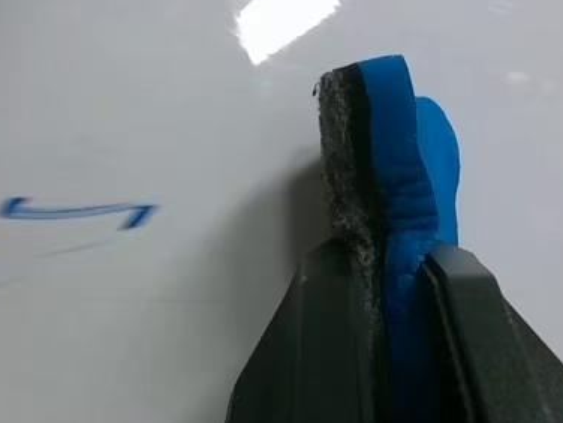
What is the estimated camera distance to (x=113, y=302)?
0.103 metres

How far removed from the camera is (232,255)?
0.110m

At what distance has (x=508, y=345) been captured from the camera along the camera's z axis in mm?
67

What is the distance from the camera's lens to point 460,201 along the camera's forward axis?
0.128 metres

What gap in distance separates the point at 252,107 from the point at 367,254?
47mm

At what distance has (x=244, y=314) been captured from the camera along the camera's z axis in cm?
10.8

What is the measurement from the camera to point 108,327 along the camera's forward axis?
10.2 cm

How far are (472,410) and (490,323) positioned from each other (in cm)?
1.2

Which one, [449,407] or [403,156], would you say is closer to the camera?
[449,407]

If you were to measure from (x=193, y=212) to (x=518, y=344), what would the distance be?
63 mm

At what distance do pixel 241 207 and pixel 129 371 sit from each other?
0.035 m

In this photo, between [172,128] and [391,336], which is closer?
[391,336]

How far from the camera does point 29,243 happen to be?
10.3 centimetres

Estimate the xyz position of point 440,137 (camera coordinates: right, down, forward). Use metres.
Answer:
(0.030, -0.014, 0.111)

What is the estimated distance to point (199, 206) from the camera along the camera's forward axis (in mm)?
111

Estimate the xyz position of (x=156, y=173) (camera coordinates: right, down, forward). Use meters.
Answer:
(-0.023, -0.007, 0.111)

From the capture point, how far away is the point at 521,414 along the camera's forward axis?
6.0 centimetres

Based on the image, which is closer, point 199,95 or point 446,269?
point 446,269

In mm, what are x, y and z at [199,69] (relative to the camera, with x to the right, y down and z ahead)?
(-16, -29, 119)

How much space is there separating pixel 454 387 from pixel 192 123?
0.235ft
